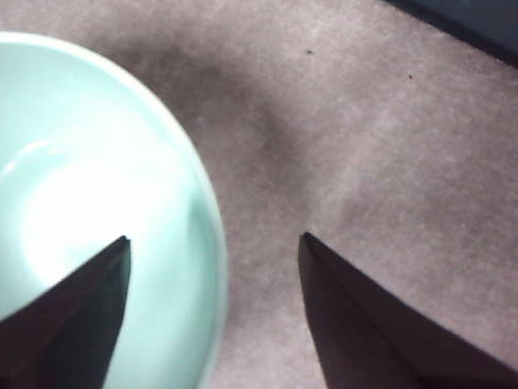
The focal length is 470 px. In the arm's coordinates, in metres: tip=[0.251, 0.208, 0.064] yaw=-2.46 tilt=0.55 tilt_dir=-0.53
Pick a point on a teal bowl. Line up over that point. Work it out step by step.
Teal bowl: pixel (23, 151)
Spot straight below the gripper: (217, 250)
Gap right in the picture ≈ -0.074 m
Gap up in the picture ≈ 0.030 m
Picture right, in the arm's axes = (cos(yaw), sin(yaw)) = (cos(-2.46), sin(-2.46)) = (-0.777, -0.630)
Picture up, in the arm's axes = (-sin(yaw), cos(yaw)) = (0.630, -0.777)
Move = gap right * picture right + gap up * picture up = -0.074 * (-0.777, -0.630) + 0.030 * (0.630, -0.777) = (0.076, 0.023) m
New position = tip + move = (0.251, 0.208) + (0.076, 0.023) = (0.327, 0.231) m
Distance to move = sqrt(0.076^2 + 0.023^2) = 0.079 m
Lined up to begin with (within 0.02 m)? 0.079 >= 0.02, so no
